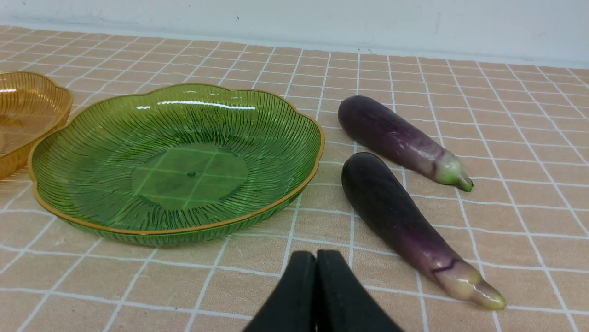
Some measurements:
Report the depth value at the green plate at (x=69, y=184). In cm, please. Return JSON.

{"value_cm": 35.9}

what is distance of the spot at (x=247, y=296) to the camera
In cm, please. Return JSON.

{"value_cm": 28.3}

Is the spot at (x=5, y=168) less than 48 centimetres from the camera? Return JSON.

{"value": true}

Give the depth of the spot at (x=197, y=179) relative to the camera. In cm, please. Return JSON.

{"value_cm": 39.4}

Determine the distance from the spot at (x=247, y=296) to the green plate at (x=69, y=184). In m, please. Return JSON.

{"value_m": 0.194}

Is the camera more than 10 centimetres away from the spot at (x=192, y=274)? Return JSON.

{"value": true}

